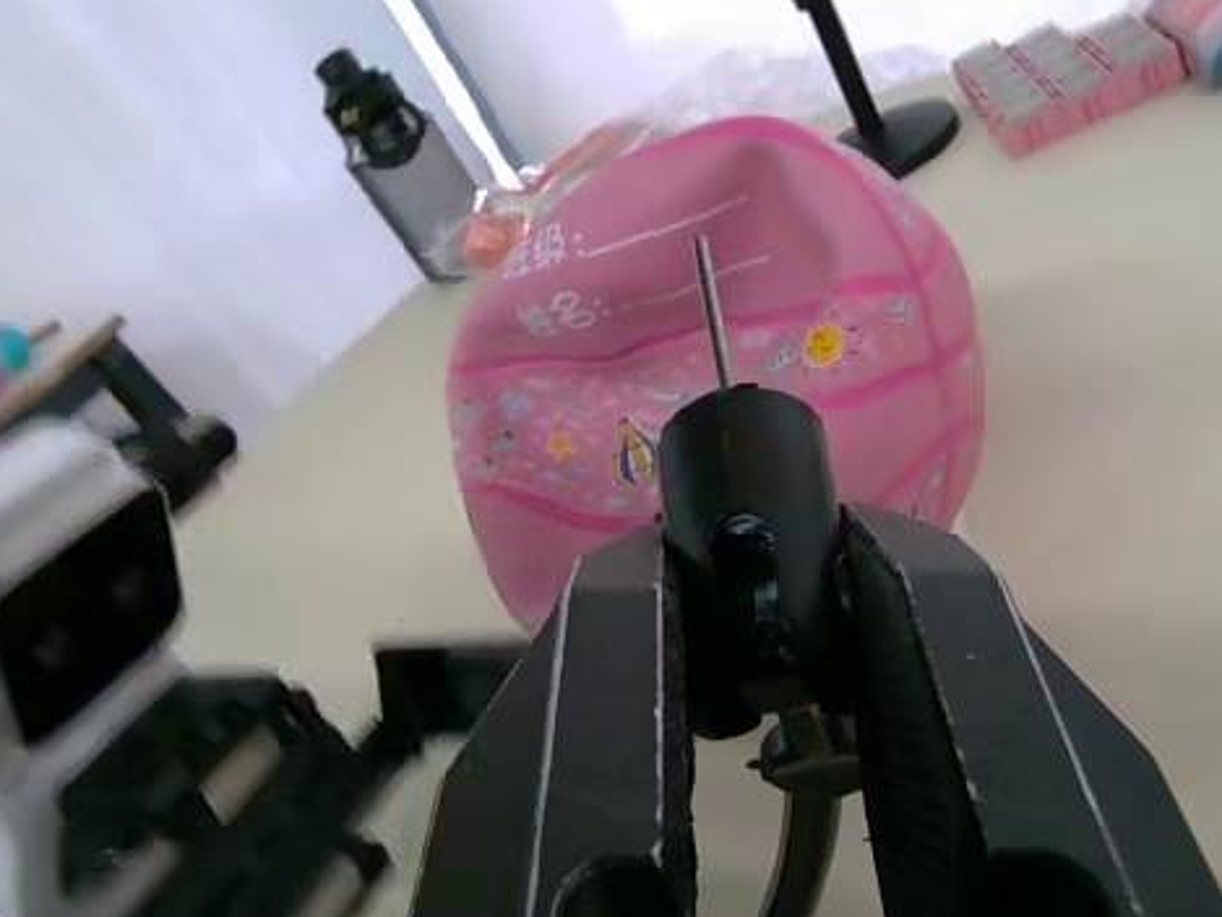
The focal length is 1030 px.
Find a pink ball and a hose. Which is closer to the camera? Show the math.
Pink ball: pixel (582, 350), depth ~ 32.4 cm
Hose: pixel (806, 816), depth ~ 10.5 cm
Comparison: 10.5 < 32.4
Closer: hose
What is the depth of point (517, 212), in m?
0.712
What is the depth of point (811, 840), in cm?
10.6
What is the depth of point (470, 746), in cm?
6.7
